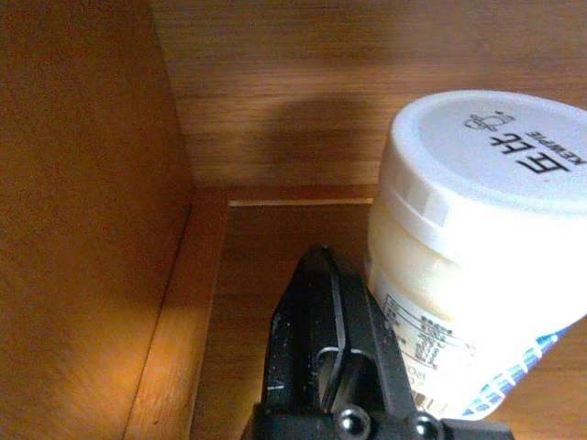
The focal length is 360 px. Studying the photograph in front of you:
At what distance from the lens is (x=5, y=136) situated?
0.079 metres

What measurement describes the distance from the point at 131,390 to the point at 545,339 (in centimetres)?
14.6

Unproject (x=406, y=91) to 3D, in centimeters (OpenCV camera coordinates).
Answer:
(6.2, -7.1, 19.6)

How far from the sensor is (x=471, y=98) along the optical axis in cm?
8.9

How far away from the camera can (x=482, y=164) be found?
0.223 ft

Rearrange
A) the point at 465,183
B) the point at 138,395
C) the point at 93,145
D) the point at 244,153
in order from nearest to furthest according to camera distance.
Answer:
the point at 465,183
the point at 93,145
the point at 138,395
the point at 244,153

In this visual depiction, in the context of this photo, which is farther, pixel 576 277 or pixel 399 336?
pixel 399 336

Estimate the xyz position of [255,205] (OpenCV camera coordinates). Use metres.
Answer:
(-0.024, -0.010, 0.228)

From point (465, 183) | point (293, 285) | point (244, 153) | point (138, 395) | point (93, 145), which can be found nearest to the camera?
point (465, 183)

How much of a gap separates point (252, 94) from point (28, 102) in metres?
0.125

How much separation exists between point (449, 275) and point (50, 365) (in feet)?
0.330

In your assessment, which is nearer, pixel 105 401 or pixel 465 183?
pixel 465 183

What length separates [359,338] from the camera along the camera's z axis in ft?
0.229

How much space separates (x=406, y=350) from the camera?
0.296 ft

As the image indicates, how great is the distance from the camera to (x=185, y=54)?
0.181 meters

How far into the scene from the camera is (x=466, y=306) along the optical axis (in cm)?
7.1

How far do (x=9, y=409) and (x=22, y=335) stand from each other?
0.63 inches

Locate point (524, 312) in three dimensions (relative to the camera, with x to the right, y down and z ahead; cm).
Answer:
(4.5, 1.8, 7.0)

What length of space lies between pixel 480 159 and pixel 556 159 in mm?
15

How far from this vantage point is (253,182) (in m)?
0.235

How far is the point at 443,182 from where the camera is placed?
0.064m

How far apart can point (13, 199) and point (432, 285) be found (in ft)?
0.308
